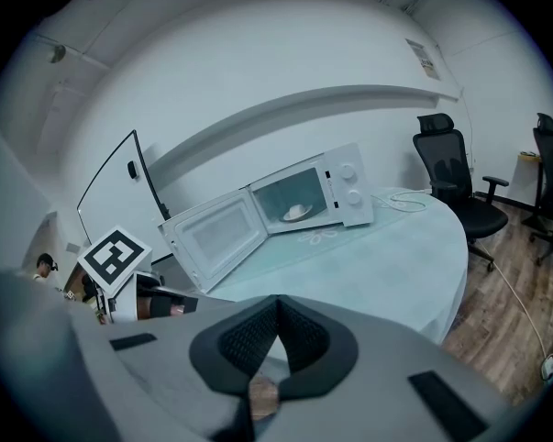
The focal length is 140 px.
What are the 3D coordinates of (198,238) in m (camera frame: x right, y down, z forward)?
(-0.241, 0.055, 0.393)

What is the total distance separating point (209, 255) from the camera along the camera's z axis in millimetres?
416

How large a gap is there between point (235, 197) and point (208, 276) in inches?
11.59

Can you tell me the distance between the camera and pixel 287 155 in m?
0.926

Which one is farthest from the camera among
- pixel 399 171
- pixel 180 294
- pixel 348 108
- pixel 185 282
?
pixel 185 282

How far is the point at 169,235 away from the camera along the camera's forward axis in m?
0.324

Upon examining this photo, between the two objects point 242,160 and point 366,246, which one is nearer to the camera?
point 366,246

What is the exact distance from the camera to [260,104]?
0.718m

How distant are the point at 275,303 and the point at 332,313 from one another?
1.65 inches

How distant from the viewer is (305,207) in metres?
0.581

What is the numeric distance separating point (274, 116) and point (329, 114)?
407 mm

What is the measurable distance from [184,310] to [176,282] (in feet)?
4.912

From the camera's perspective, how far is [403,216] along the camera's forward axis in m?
0.349

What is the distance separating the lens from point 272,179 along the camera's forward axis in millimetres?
502

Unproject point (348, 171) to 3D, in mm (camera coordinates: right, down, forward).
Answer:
(194, -134, 342)

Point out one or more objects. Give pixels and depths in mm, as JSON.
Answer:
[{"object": "dish", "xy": [297, 212], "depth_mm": 561}]

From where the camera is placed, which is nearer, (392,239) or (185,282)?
(392,239)

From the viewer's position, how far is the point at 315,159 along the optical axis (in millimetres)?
407
